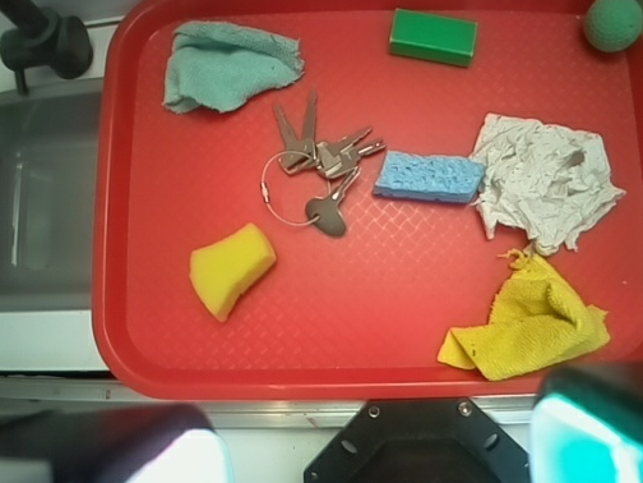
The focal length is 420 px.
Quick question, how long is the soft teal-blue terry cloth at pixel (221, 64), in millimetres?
About 95 millimetres.
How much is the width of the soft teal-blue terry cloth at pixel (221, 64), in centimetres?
I'd say 5.8 centimetres.
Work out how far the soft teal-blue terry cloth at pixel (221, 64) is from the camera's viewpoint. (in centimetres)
I'd estimate 28.5 centimetres.
